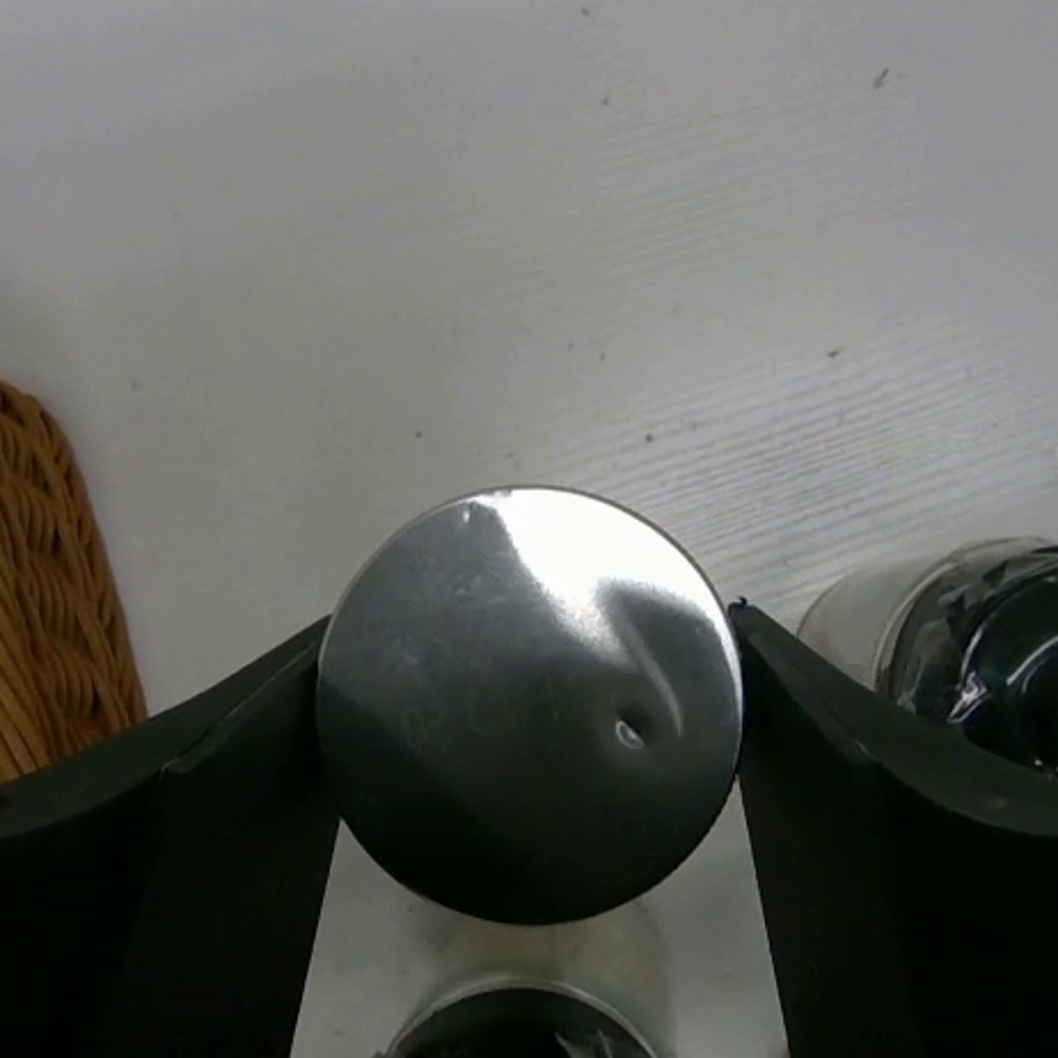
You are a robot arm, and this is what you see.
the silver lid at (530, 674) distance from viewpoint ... 11.3 centimetres
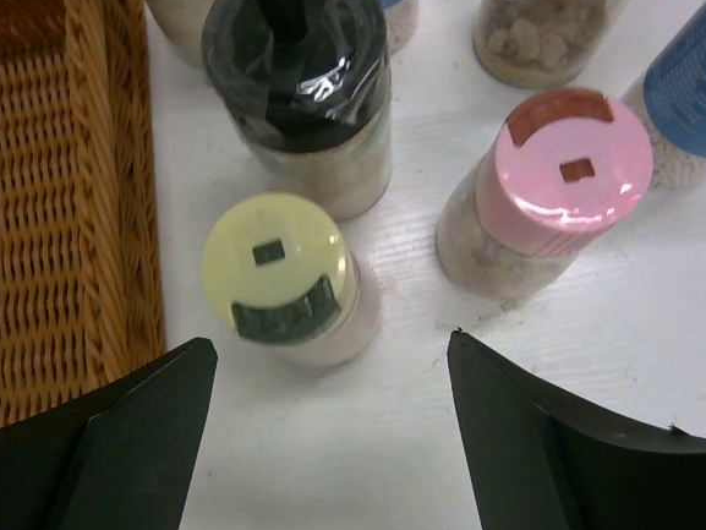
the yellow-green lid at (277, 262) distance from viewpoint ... 14.7 centimetres
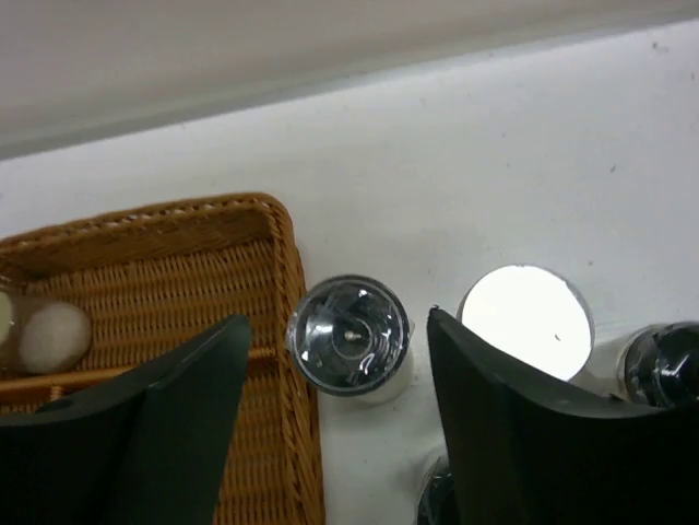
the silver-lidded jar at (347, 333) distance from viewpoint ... 22.0 centimetres
